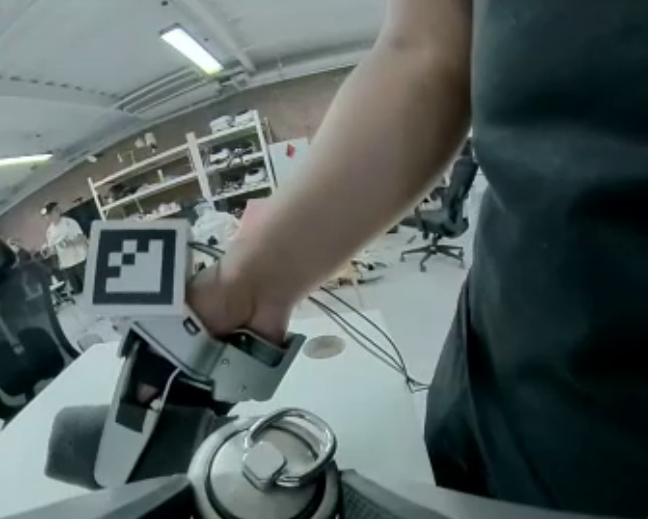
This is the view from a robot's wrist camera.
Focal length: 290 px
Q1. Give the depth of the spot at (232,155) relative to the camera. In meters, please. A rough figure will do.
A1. Approx. 4.08m.

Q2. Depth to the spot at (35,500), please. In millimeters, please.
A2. Approx. 143mm.

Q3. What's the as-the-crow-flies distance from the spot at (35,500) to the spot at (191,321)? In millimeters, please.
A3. Approx. 307mm.

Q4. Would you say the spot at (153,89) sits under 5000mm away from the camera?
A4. Yes.

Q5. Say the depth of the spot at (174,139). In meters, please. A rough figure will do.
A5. Approx. 4.26m.

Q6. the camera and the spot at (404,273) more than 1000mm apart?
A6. Yes.

